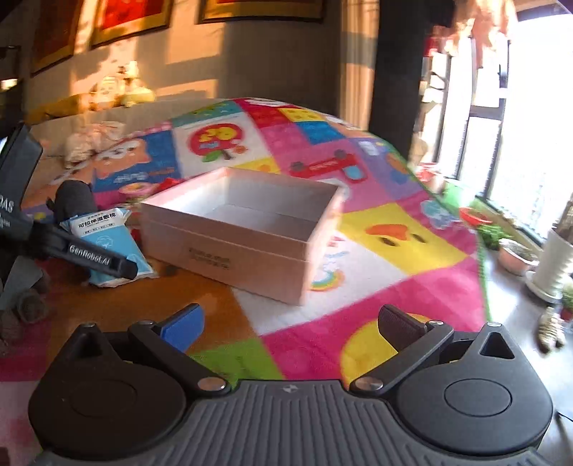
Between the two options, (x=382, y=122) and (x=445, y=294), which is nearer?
(x=445, y=294)

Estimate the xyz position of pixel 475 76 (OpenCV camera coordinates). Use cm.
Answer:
(215.4, -192.0, 208.6)

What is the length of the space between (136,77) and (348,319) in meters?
1.804

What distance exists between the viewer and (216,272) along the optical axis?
0.260 m

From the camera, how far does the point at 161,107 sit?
45.43 inches

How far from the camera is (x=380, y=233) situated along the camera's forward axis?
16.15 inches

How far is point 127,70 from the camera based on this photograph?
3.879 ft

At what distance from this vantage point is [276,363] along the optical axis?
186 mm

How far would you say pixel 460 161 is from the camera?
273.3cm

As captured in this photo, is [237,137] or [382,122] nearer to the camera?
[237,137]

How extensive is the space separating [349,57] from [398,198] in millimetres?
729

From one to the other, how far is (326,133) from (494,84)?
111.90 inches

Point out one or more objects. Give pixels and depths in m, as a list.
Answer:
- box (244, 247): 0.238 m

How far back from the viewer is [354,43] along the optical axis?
33.03 inches

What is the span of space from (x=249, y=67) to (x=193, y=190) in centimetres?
126.8

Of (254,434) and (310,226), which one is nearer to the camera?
(254,434)

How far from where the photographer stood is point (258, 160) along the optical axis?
53.9 cm

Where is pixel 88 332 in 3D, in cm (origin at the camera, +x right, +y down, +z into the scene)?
(-7.1, 3.2, 7.0)
